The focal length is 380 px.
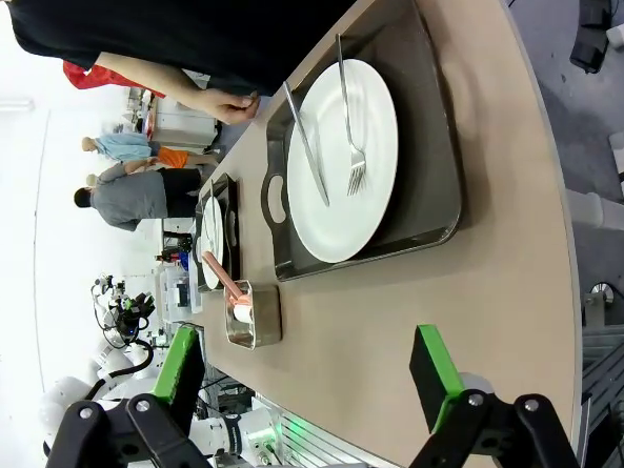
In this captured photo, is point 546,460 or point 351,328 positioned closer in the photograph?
point 546,460

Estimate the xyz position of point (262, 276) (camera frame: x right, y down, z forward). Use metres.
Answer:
(-0.098, 0.084, 0.748)

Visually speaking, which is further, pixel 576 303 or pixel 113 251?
pixel 113 251

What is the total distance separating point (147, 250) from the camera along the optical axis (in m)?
4.379

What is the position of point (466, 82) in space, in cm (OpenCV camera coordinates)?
(14.2, -13.9, 31.0)

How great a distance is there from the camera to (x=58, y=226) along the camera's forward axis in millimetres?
3822

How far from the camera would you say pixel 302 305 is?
594mm

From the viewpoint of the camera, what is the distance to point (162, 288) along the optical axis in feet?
8.636

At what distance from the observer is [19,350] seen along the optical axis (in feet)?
11.076

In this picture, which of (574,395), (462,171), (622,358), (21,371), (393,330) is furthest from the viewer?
(21,371)

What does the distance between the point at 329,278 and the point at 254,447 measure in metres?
0.762

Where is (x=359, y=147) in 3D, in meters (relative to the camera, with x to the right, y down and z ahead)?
(0.058, -0.106, 0.456)

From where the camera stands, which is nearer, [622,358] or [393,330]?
[393,330]

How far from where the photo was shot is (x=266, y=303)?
0.650 metres

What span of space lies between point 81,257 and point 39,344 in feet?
3.945

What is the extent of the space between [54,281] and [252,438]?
12.971 feet

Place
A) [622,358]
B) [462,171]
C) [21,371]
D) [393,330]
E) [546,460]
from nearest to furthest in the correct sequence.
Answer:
[546,460], [462,171], [393,330], [622,358], [21,371]

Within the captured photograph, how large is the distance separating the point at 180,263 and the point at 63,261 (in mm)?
2424

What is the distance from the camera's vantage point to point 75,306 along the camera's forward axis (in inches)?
150.85

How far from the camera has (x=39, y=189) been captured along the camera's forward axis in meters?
3.729

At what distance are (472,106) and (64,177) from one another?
4.819 m

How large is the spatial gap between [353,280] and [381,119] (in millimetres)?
199

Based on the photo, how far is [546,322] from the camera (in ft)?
0.797
